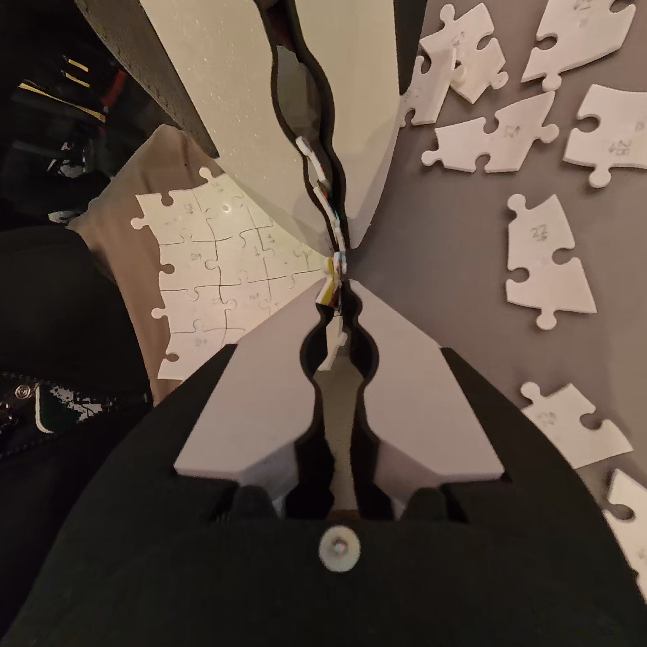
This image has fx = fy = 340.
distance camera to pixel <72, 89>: 45.2 in
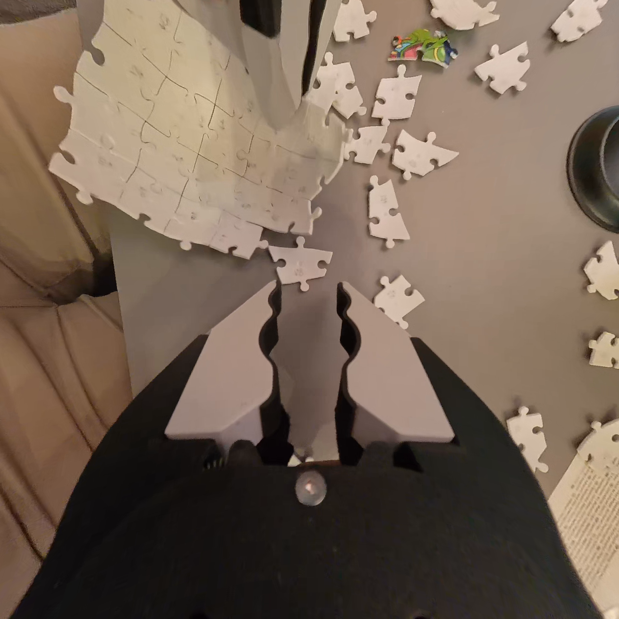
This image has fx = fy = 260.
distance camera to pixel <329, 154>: 5.6 in
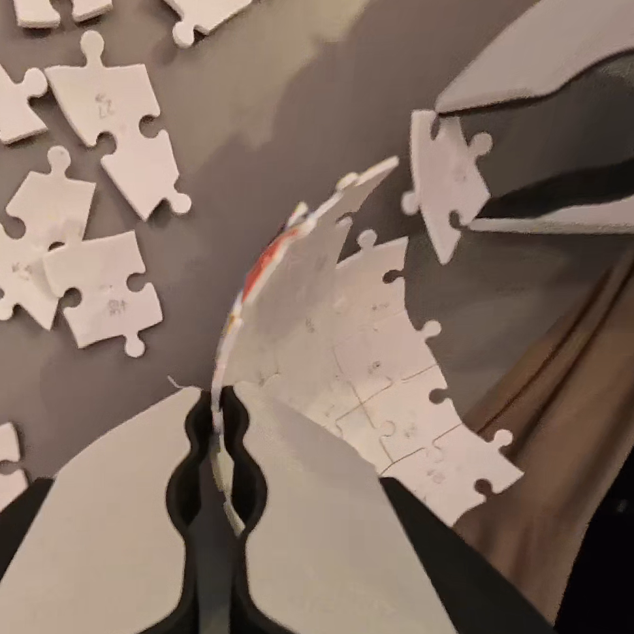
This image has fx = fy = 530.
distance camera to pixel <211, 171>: 6.4 in
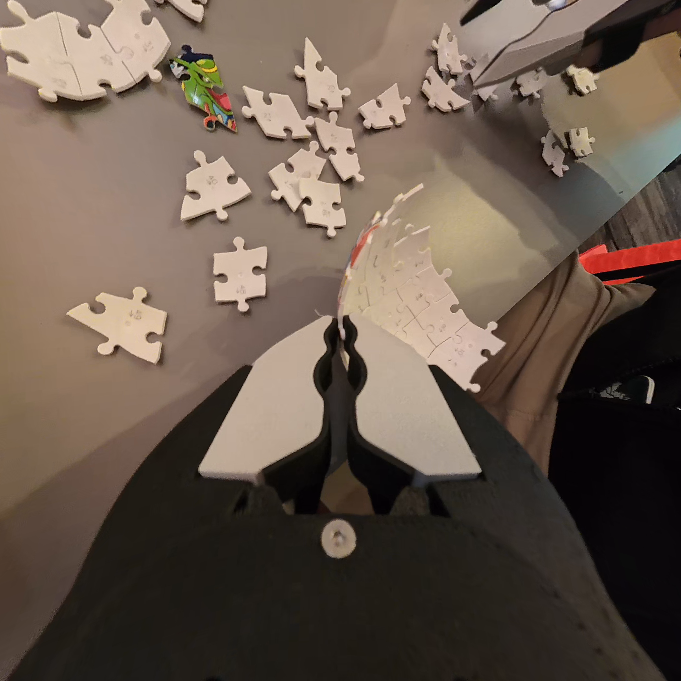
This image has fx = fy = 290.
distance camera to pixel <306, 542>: 1.9 in
